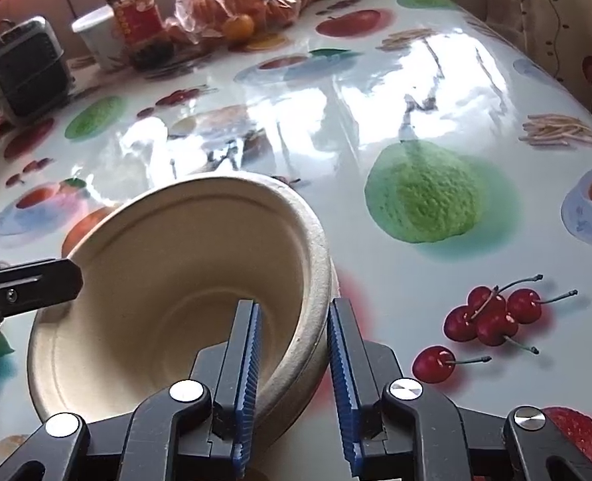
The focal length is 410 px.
Tell me how far into the scene the point at (304, 321) sits, measured from the camera.
Answer:
Roughly 11.5 cm.
Could you tell me how far apart the point at (557, 324) and the point at (243, 48) really are?
Answer:
~44.4 cm
Find the distance between the point at (99, 209) and the camera.
Answer:
Maybe 29.3 cm.
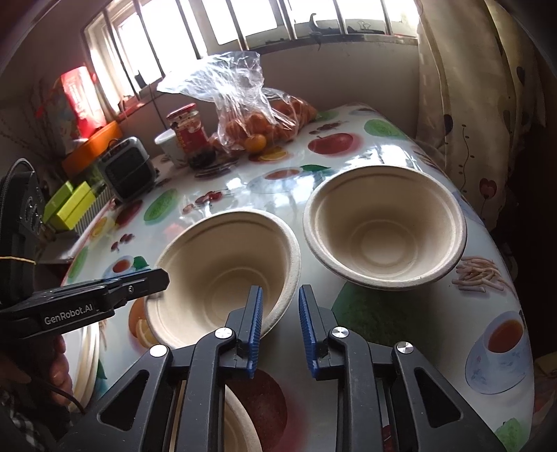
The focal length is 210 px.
Tell me how far into the scene the point at (248, 177) sits, measured from the camera.
Answer:
Roughly 32.8 cm.
Could you tell me how far apart the point at (103, 243) and the point at (248, 177) really are?
Answer:
~33.2 cm
Find the distance between the point at (103, 243) and the camera.
Answer:
Maybe 33.5 cm.
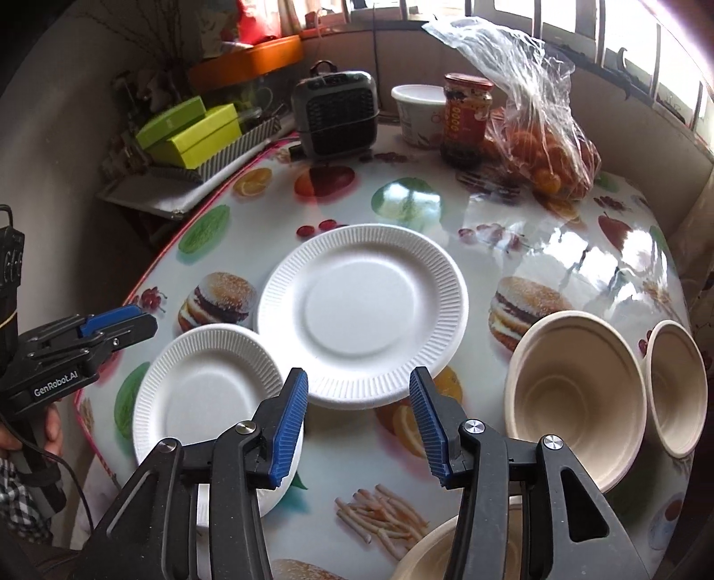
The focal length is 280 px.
Tell me how far into the scene the point at (457, 138) sits, measured from the camera.
Answer:
Roughly 30.3 cm.
Could you tell me how far apart the point at (366, 387) and the point at (292, 524) really are?
Answer:
~11.8 cm
Find the distance between the point at (382, 261) and the camera.
Answer:
Maybe 25.0 cm.
